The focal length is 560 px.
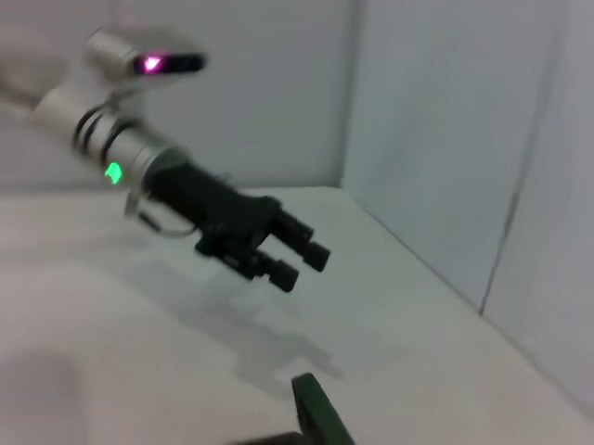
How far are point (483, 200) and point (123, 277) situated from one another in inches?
16.82

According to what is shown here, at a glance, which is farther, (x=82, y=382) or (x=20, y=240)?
(x=20, y=240)

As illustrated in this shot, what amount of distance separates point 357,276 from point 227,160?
36.2 cm

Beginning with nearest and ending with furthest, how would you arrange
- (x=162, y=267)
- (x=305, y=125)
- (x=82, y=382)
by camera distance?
(x=82, y=382)
(x=162, y=267)
(x=305, y=125)

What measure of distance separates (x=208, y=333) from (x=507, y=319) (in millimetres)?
345

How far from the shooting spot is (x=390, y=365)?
56.5 centimetres

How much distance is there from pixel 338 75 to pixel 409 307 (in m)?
0.459

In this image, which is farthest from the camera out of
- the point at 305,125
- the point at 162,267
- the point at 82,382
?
the point at 305,125

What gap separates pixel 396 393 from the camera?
1.739 ft

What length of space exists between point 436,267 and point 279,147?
372 millimetres

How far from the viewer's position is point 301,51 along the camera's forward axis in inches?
35.95

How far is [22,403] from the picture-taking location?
0.441m

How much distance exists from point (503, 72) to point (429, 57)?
150mm

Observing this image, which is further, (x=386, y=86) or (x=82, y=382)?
(x=386, y=86)

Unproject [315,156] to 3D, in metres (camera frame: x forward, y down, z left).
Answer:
(1.031, -0.125, -0.022)

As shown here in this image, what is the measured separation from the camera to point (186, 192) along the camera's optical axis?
47.2 centimetres

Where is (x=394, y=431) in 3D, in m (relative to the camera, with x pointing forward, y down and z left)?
(0.485, 0.178, -0.078)

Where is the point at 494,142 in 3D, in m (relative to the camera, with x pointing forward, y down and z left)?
(0.631, -0.091, -0.213)

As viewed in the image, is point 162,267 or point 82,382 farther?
point 162,267

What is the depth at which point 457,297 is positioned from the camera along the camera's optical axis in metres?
0.725

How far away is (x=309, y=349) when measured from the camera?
56.1cm

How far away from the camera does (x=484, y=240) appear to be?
0.675 meters

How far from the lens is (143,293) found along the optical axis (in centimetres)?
60.8
